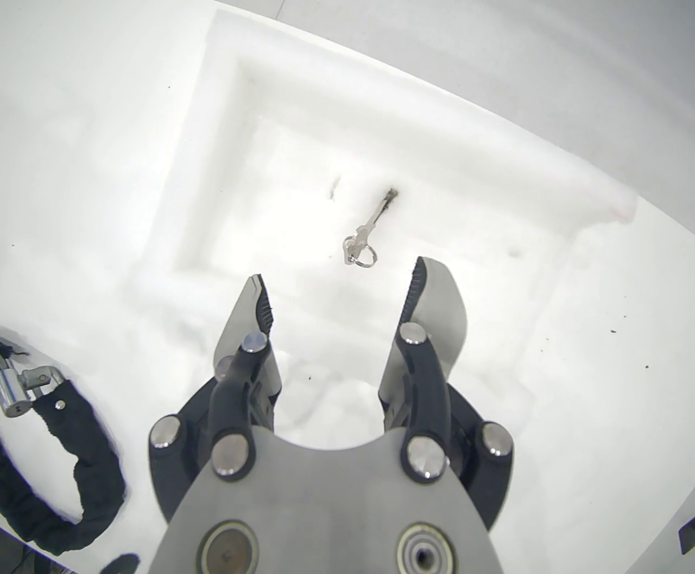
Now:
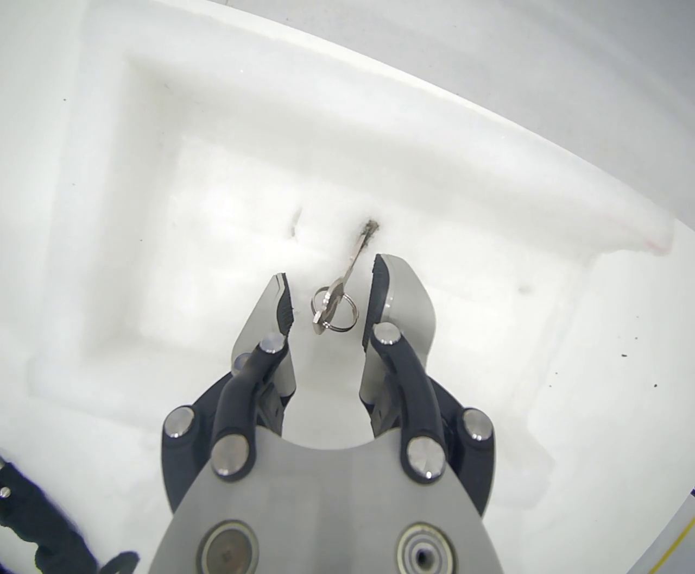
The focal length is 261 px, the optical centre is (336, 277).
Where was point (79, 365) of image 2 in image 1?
[169, 273]
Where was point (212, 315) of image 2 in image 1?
[264, 254]
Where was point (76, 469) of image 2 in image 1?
[128, 388]
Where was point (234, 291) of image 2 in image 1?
[283, 236]
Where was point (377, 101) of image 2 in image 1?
[401, 96]
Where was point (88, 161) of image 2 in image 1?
[201, 124]
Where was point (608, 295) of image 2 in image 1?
[594, 271]
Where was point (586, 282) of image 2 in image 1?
[571, 255]
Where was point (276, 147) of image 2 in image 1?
[325, 129]
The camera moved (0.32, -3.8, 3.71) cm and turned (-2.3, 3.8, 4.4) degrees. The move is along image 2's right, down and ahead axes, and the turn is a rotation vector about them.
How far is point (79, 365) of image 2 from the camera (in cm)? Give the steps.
Same point in image 1: (169, 273)
Lens distortion: too large to triangulate
Estimated depth: about 10.5 cm
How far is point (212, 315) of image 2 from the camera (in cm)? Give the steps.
Same point in image 1: (264, 254)
Lens distortion: small
Without the rotation = (264, 254) rotated by (2.3, -3.8, -4.4) degrees = (243, 249)
Disparity in y = 249 - 315 = -66 px
Pixels from centre = 249 - 277 = -28 px
Depth = (focal length * move down - pixels from centre * move ahead) / disparity = (261 * (-3.8) - (-28) * 3.71) / (-66) = (-991.8 - (-103.88)) / (-66) = -887.92 / (-66) = 13.5 cm
